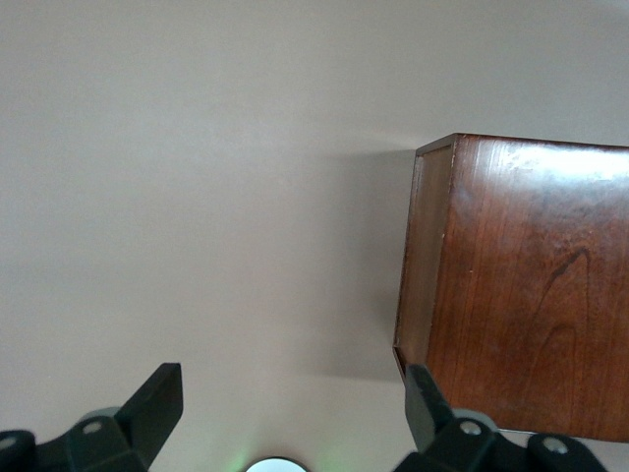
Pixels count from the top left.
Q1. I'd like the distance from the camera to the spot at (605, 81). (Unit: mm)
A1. 592 millimetres.

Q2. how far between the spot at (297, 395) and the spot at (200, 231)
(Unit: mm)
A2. 342 millimetres.

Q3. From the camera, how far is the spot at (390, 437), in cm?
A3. 69.3 centimetres.

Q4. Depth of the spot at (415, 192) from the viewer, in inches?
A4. 23.6 inches.

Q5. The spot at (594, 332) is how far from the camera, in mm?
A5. 433 millimetres.

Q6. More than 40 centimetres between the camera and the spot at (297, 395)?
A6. Yep.

